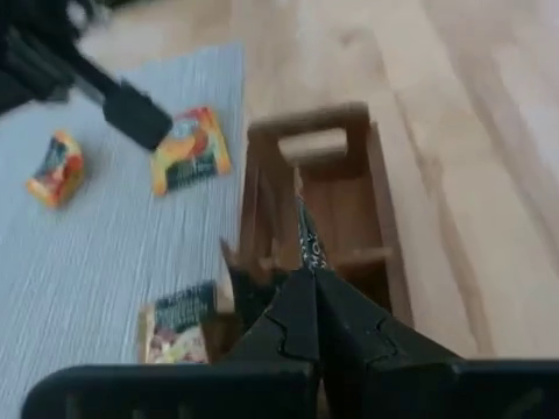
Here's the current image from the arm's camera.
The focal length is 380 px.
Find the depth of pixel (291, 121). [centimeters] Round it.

24 cm

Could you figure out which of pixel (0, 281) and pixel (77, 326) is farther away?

pixel (0, 281)

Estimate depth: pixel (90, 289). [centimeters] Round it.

26 cm

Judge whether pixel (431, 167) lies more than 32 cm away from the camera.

no

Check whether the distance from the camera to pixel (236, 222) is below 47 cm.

yes

